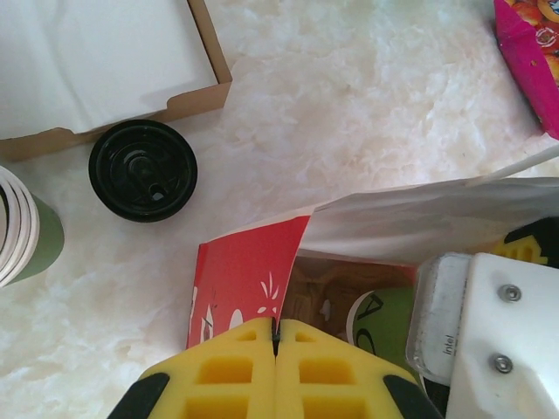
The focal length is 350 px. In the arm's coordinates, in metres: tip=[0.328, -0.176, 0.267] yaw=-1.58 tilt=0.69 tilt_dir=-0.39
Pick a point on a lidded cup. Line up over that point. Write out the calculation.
Lidded cup: pixel (142, 170)
Going straight down, the gripper lands at: (199, 291)
Error right in the picture ≈ -0.058 m
Error up in the picture ≈ 0.109 m
Picture right, in the arm's axes = (cos(yaw), sin(yaw)) = (cos(-1.58), sin(-1.58)) = (-0.009, -1.000)
Picture up, in the arm's axes = (-sin(yaw), cos(yaw)) = (1.000, -0.009)
Move = error right · picture right + error up · picture up = -0.058 · (-0.009, -1.000) + 0.109 · (1.000, -0.009) = (0.110, 0.057) m
Target = tip + move = (0.328, -0.176) + (0.110, 0.057) = (0.438, -0.119) m
Length of the move = √(0.110² + 0.057²) = 0.124 m
Lined up before moving (within 0.02 m)? 0.124 ≥ 0.02, so no
